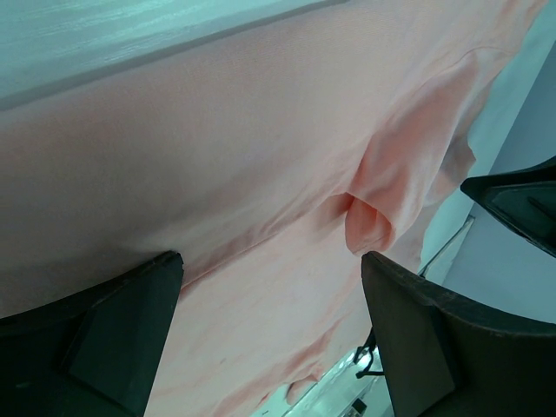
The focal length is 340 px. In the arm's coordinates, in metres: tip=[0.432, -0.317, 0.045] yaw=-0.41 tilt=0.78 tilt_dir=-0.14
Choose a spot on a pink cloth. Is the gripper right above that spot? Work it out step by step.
Pink cloth: at (219, 145)
Where the gripper would land: (236, 226)
Error right in the image ≈ -0.006 m
Error up in the image ≈ 0.046 m
Image right, in the arm's axes = (cos(yaw), sin(yaw)) = (cos(-0.41), sin(-0.41)) = (0.917, -0.399)
Image up, in the arm's axes = (-sin(yaw), cos(yaw)) = (0.399, 0.917)
Move = error right · image right + error up · image up = -0.006 · (0.917, -0.399) + 0.046 · (0.399, 0.917) = (0.013, 0.045) m
New position = tip + move = (0.432, -0.317) + (0.013, 0.045) = (0.445, -0.272) m
Distance to move = √(0.013² + 0.045²) = 0.047 m
Lined up (within 0.02 m)? 0.047 ≥ 0.02, so no
